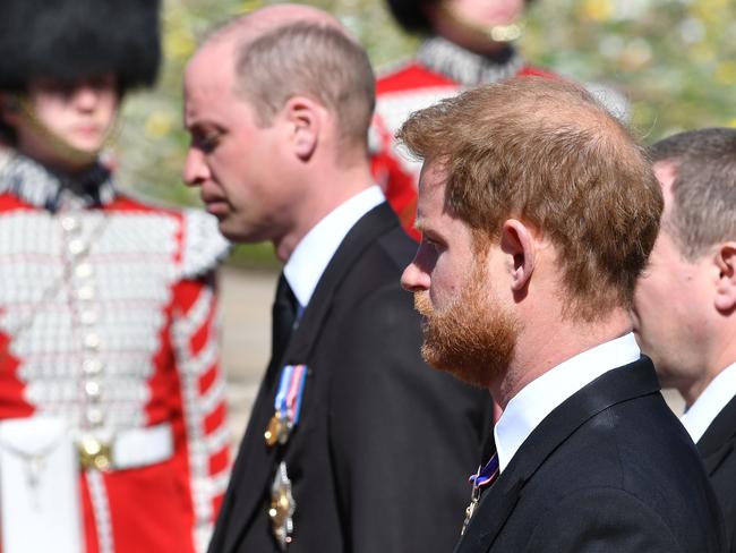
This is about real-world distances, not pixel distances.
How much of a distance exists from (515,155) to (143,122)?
46.4 ft

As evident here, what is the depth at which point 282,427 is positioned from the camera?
18.3 feet

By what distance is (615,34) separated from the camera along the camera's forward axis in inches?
681

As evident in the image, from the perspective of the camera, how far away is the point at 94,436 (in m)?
8.31

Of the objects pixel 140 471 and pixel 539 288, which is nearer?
pixel 539 288

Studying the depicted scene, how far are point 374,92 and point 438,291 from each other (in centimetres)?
244

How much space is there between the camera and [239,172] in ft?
20.4

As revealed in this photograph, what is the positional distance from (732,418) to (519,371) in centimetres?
108

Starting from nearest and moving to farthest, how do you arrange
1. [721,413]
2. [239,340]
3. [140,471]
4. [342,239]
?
[721,413] < [342,239] < [140,471] < [239,340]

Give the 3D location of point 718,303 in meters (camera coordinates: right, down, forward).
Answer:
(0.59, 0.04, 5.11)

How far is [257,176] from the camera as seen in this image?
6172 mm

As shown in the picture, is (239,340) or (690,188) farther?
(239,340)

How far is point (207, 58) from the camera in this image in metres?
6.45

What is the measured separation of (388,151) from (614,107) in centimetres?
543

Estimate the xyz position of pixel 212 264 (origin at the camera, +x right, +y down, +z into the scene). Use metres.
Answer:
(-0.45, -0.03, 8.72)

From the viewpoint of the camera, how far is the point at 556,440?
369 cm

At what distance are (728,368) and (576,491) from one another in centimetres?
163

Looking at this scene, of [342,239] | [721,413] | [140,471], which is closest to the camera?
[721,413]

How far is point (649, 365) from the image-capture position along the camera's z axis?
3857 millimetres

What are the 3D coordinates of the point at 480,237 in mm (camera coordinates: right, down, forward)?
(145, -50, 3916)

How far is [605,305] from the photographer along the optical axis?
12.5ft

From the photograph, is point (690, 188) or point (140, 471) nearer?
point (690, 188)

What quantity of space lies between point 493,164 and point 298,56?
2532mm
